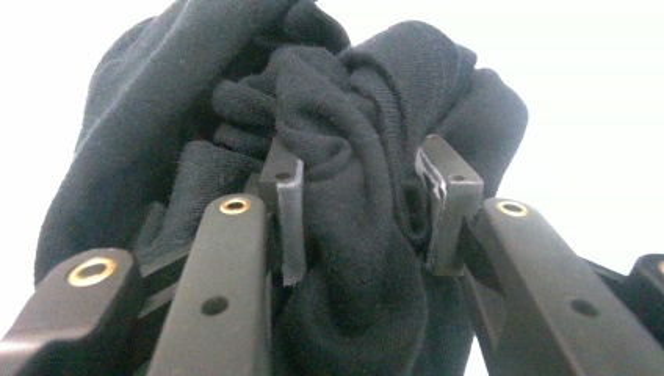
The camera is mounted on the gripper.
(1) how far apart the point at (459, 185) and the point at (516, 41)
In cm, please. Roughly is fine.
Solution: approximately 22 cm
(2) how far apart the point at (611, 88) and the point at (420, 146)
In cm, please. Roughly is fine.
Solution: approximately 23 cm
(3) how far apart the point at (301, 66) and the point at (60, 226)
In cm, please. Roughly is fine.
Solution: approximately 8 cm
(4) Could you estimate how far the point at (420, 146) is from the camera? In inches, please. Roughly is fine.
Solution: approximately 4 in
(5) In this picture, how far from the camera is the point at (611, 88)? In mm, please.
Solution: approximately 241 mm
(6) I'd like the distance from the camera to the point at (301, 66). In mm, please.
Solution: approximately 100 mm
